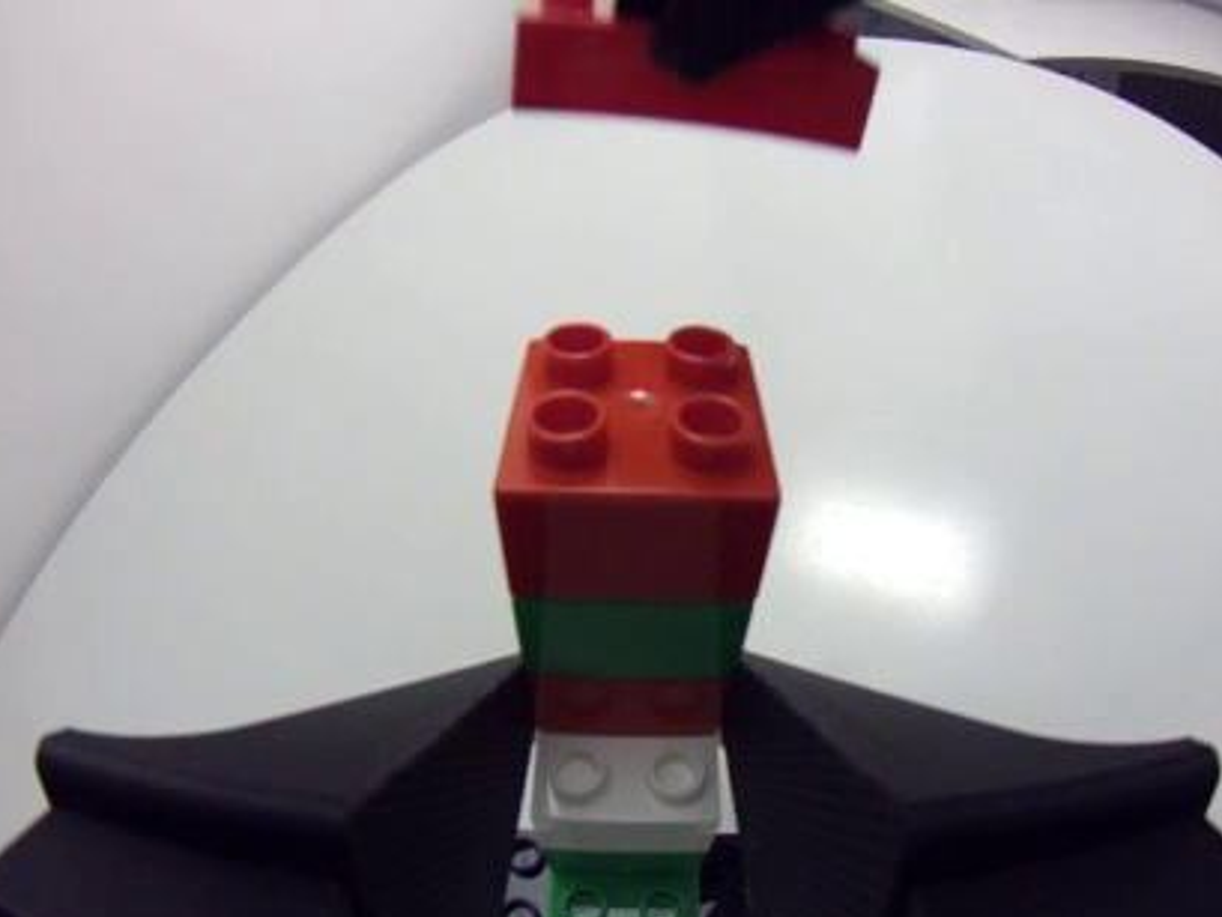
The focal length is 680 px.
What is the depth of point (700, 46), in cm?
8.7
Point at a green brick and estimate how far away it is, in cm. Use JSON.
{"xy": [637, 640], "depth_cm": 9.1}
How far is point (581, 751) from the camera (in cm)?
10.7
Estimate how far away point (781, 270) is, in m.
0.423
